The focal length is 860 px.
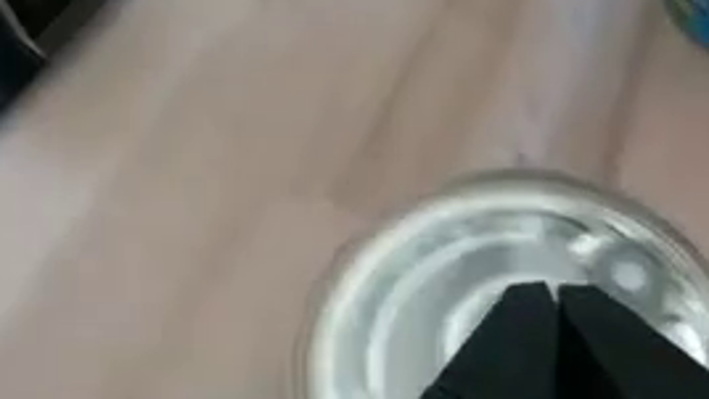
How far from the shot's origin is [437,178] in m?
0.25

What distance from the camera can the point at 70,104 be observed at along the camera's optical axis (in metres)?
0.28

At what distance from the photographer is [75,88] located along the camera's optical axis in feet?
0.95

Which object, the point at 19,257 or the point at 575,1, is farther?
the point at 575,1

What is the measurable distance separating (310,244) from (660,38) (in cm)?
13.6

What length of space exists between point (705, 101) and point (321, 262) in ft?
0.42

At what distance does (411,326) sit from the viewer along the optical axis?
0.17m

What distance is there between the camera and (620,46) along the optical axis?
272 millimetres

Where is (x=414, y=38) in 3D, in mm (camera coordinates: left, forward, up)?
(-21, 286, 55)

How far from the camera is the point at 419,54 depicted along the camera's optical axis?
0.918ft

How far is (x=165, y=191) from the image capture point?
0.841 ft

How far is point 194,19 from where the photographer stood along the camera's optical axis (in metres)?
0.30

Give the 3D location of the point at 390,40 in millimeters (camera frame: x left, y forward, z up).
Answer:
(-13, 286, 54)

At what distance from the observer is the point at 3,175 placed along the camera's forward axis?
0.881ft

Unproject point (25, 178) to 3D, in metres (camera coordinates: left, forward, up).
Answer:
(0.096, 0.267, 0.007)

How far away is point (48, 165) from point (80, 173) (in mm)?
11

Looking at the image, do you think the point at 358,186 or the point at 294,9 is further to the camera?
the point at 294,9

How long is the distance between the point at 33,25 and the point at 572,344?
0.23 meters

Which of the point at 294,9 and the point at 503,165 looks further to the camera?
the point at 294,9

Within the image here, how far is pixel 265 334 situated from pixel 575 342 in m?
0.15

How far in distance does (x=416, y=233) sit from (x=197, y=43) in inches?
5.85
